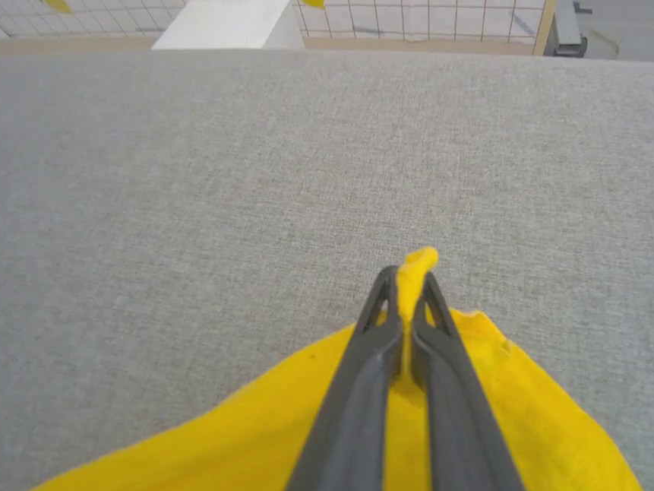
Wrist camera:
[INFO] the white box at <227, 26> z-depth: 70.0 cm
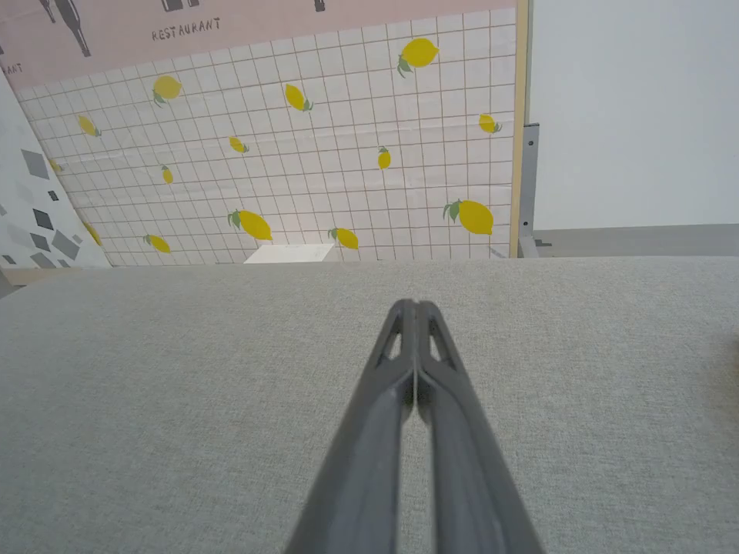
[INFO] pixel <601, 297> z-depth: 31.8 cm
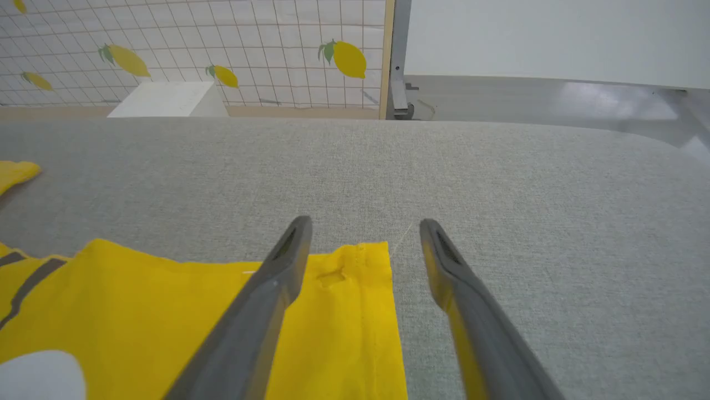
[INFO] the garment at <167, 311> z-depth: 13.7 cm
